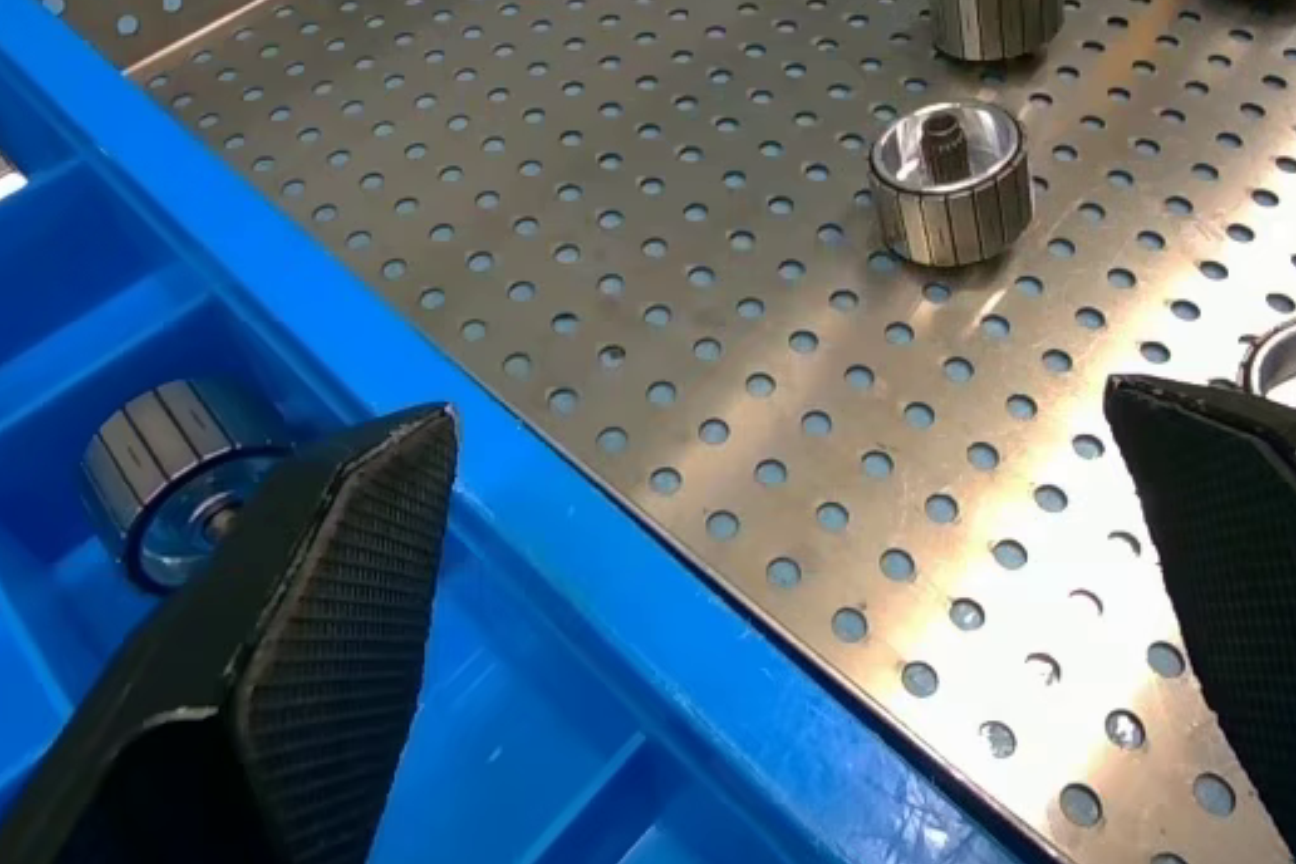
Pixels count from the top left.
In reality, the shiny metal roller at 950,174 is 4 cm wide.
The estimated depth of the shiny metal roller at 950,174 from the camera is 23 cm.
